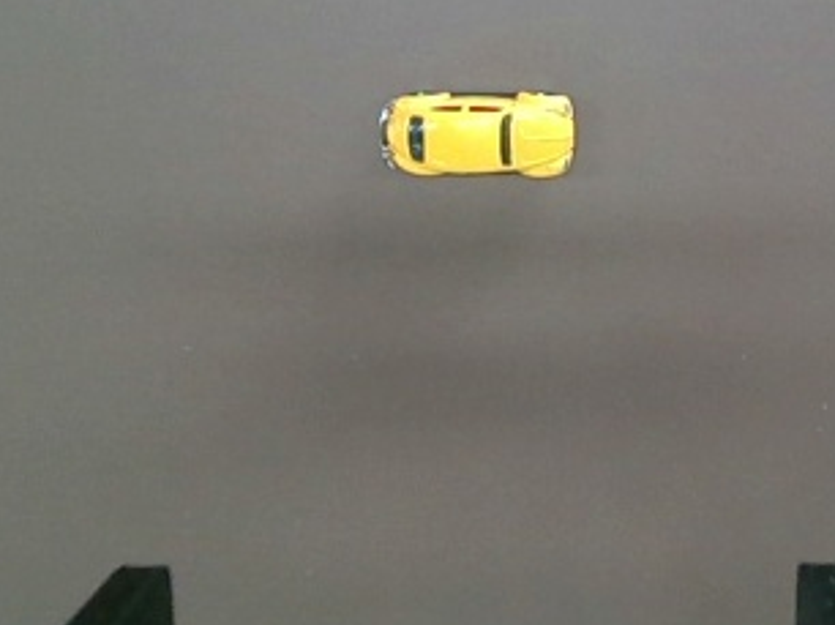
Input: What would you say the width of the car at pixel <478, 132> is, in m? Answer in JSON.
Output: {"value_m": 0.042}
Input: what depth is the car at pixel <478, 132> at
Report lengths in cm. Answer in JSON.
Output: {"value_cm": 58.3}
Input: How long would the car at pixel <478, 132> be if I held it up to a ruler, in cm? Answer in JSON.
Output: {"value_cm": 10.8}
